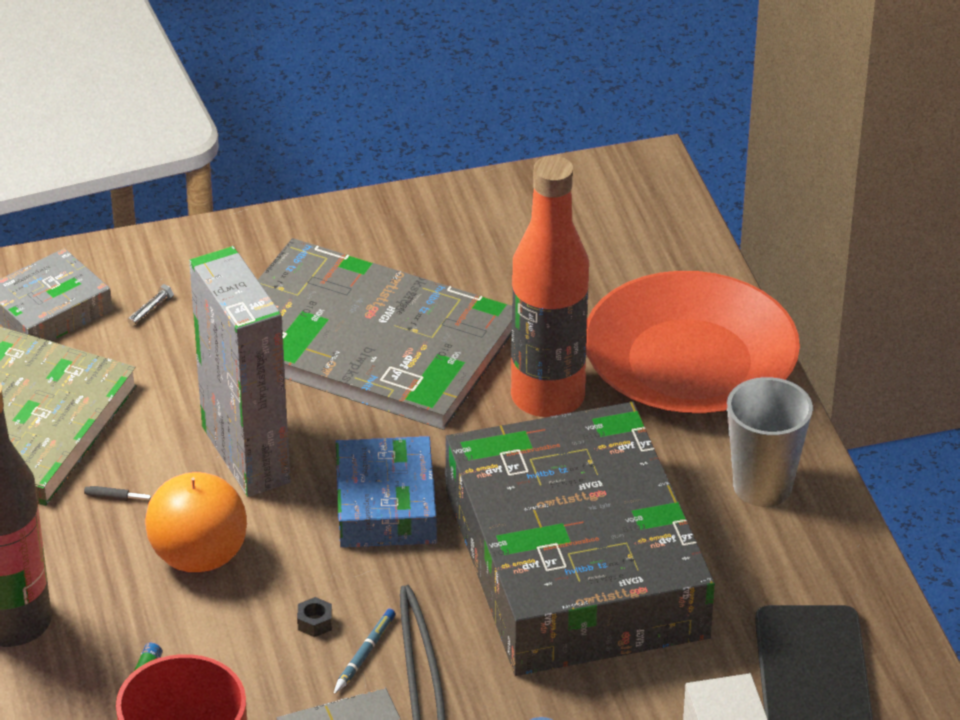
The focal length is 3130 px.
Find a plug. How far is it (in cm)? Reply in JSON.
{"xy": [113, 493], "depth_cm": 244.1}
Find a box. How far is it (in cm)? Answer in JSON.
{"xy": [240, 370], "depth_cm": 236.1}
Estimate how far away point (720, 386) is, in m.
2.543
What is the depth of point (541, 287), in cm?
243.1
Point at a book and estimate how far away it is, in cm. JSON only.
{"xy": [382, 333], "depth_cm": 257.1}
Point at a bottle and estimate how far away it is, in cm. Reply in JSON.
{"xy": [550, 300], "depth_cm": 243.8}
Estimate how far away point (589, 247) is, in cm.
268.2
